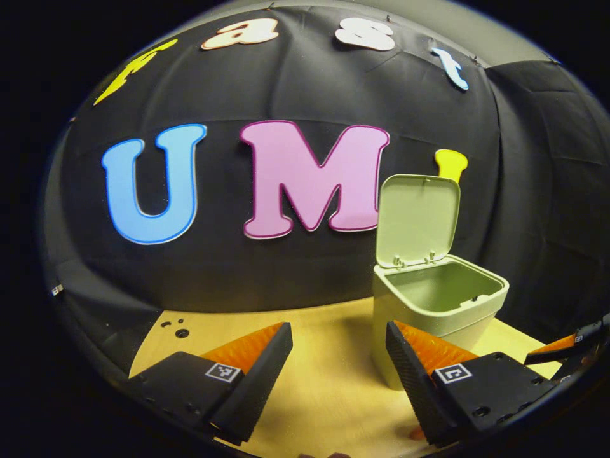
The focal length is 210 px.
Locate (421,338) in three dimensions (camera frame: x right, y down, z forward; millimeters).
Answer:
(72, 81, 97)

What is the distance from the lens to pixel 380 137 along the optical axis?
443 mm

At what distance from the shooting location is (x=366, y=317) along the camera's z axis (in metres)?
0.55

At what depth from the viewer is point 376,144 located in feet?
1.47

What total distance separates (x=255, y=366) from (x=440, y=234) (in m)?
0.41

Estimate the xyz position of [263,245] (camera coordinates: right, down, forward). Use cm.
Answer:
(-10.2, 4.6, 48.8)

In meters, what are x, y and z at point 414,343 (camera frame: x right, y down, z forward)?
(0.065, 0.082, 0.094)

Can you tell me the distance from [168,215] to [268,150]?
11.70 inches

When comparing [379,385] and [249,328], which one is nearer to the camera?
[379,385]

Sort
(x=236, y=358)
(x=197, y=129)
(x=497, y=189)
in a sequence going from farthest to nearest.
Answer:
(x=497, y=189), (x=197, y=129), (x=236, y=358)

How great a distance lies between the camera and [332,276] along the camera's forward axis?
546 millimetres

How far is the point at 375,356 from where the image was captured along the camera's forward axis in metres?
0.36

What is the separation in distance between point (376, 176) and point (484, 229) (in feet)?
2.01

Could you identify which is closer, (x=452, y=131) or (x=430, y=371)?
(x=430, y=371)

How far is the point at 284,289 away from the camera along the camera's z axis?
54.6 cm

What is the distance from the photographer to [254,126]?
396 mm

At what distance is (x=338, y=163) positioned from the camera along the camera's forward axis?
448 millimetres

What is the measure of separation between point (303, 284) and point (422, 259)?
324 millimetres

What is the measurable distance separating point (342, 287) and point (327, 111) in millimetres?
541

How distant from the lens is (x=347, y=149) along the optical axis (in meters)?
0.44

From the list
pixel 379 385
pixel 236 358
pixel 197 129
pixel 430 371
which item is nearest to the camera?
pixel 430 371

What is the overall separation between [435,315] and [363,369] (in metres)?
0.30

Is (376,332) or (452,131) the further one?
(452,131)
